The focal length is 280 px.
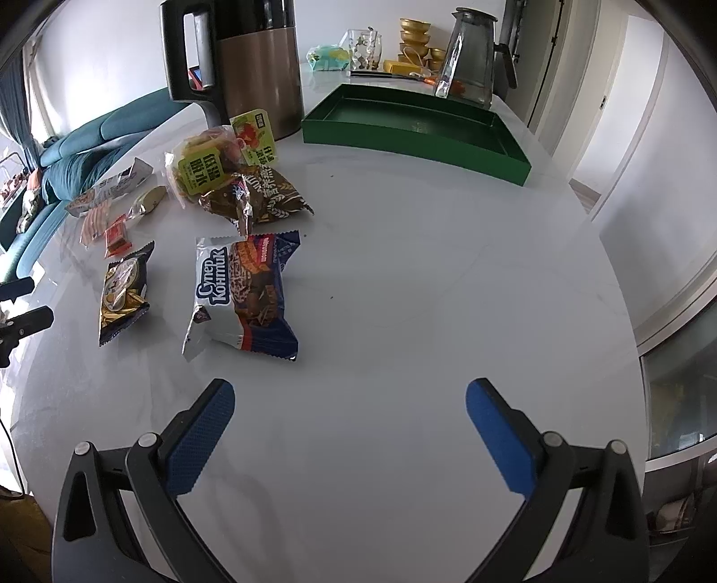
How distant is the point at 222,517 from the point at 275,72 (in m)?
0.396

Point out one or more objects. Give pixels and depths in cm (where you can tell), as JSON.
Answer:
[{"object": "glass jug", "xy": [469, 58]}, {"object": "white-blue pack", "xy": [244, 297], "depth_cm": 14.7}, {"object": "empty green tray", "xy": [417, 119], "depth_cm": 35.5}]

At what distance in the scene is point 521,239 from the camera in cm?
22.7

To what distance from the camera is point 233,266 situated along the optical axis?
6.11 inches

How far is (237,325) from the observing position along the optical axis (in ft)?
0.493

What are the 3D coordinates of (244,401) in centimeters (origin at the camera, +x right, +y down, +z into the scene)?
(-6.4, 6.0, 14.8)

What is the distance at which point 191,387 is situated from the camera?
14.9 centimetres

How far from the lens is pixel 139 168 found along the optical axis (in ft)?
0.824

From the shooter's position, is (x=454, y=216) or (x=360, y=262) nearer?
(x=360, y=262)

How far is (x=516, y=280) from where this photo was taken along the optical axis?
201 mm

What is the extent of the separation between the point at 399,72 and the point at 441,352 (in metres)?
0.759

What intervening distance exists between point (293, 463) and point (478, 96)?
0.637 m

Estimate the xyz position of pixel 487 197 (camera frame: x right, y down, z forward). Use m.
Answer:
(0.144, -0.109, 0.256)

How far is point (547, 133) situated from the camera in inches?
58.54

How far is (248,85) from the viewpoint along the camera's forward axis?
22.1cm

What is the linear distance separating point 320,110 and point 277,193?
216 millimetres

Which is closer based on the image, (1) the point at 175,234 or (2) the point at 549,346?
(2) the point at 549,346

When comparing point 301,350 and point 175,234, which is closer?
point 301,350
